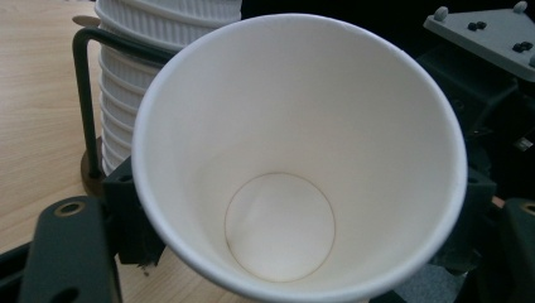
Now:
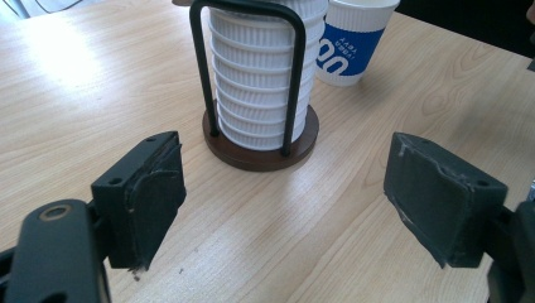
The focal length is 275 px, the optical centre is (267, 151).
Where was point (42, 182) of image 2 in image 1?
out of view
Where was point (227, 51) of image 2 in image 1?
[117, 90]
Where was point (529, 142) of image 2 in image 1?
hidden
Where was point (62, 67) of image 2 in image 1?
out of view
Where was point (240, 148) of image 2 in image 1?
hidden
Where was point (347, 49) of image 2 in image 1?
hidden
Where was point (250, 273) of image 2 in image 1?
out of view
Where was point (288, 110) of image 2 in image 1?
hidden
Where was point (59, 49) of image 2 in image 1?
out of view
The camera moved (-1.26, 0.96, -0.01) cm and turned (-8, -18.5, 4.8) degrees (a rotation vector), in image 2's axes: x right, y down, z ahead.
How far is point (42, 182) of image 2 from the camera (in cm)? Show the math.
In image 1: out of view, so can't triangulate
Depth ≈ 21.2 cm
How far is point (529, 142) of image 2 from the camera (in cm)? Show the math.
In image 1: hidden, so can't triangulate
Depth ≈ 27.2 cm
